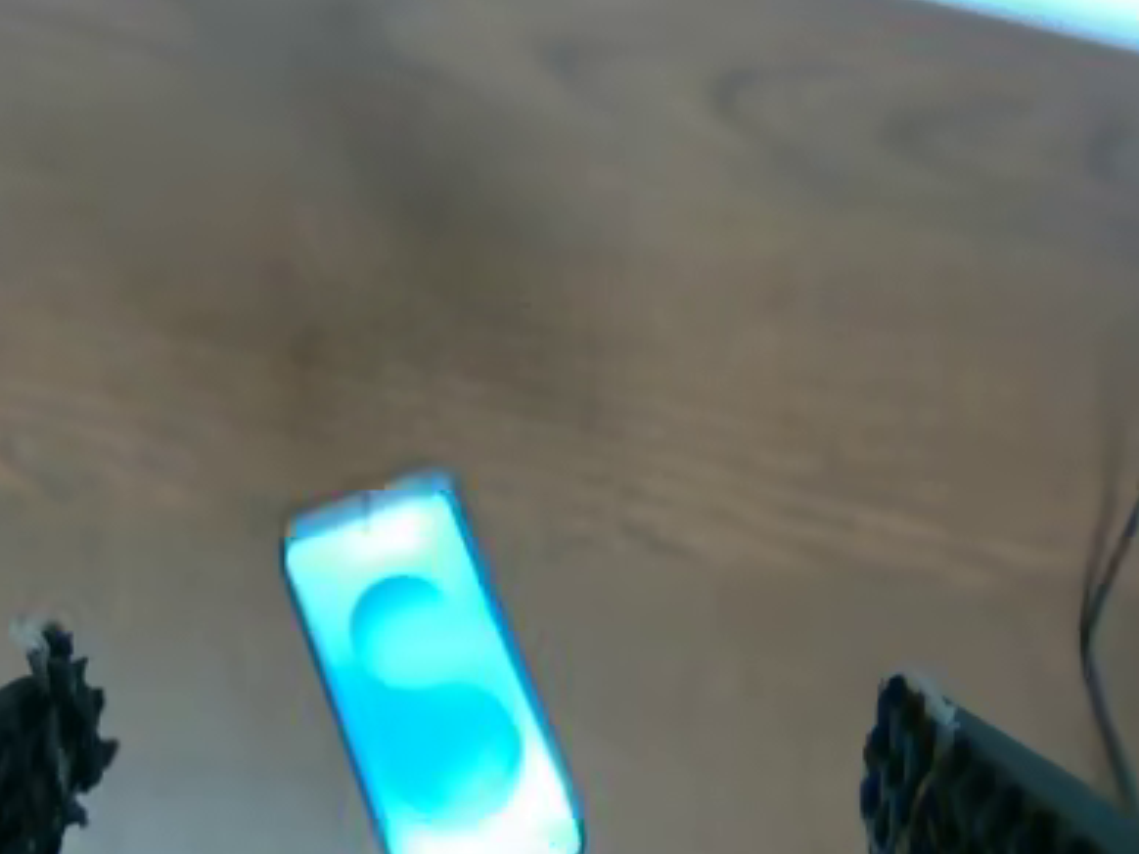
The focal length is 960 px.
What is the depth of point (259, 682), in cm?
37.3
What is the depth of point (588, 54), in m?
0.502
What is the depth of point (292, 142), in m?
0.446
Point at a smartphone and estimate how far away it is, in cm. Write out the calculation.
Position in the image: (441, 720)
Edges: (340, 732), (522, 667)
Span in the image = sqrt((522 - 340)**2 + (732 - 667)**2) = 193 px
Real span ~ 7.6 cm
Depth = focal length * real span / span in the image = 960 * 7.6 / 193 = 37.8 cm
